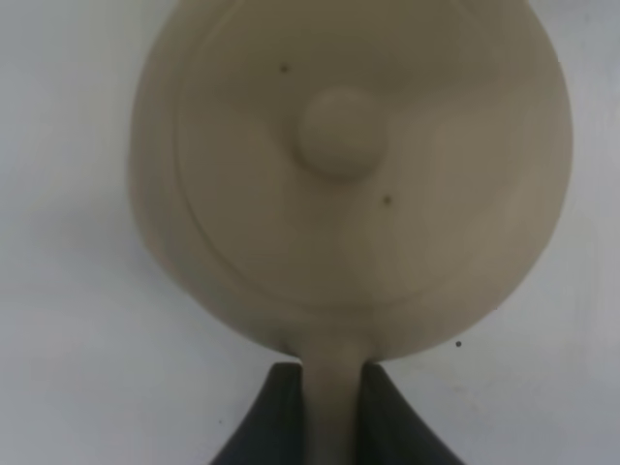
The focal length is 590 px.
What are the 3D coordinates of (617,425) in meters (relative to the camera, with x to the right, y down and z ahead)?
(0.115, 0.073, 0.221)

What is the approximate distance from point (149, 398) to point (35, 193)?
99 millimetres

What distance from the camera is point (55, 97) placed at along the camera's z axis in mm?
239

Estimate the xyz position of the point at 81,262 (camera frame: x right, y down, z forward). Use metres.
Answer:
(-0.094, 0.013, 0.247)

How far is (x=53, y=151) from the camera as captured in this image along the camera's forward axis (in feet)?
0.804

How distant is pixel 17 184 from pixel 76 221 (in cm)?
3.2

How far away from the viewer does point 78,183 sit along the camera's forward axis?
24.4 centimetres

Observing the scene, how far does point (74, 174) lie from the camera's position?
244 mm

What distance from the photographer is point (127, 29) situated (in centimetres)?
21.9

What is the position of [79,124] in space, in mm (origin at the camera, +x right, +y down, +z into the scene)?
(-91, -42, 238)

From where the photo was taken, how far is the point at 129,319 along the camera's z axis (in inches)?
9.62

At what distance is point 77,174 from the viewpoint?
24.3 centimetres

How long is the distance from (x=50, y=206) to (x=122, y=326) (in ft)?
0.193

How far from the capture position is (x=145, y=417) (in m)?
0.253

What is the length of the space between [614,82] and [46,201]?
0.220 m

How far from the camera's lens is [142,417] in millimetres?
254
